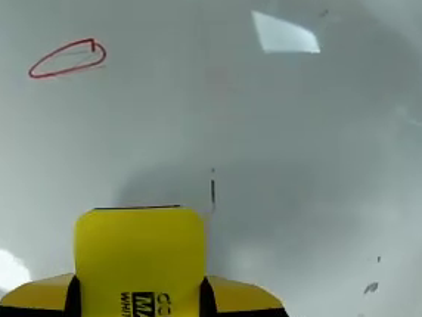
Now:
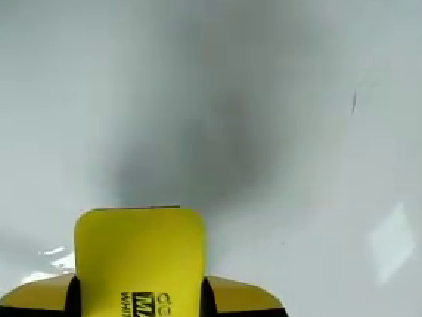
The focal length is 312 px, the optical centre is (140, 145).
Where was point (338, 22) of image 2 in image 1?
hidden
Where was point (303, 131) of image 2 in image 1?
out of view
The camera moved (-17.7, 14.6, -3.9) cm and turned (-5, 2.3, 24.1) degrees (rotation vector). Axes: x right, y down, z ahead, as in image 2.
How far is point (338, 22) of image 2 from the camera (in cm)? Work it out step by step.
In image 1: hidden, so can't triangulate
Estimated depth ~ 20.1 cm
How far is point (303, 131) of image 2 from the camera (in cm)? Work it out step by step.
In image 1: out of view, so can't triangulate
Estimated depth ~ 19.1 cm
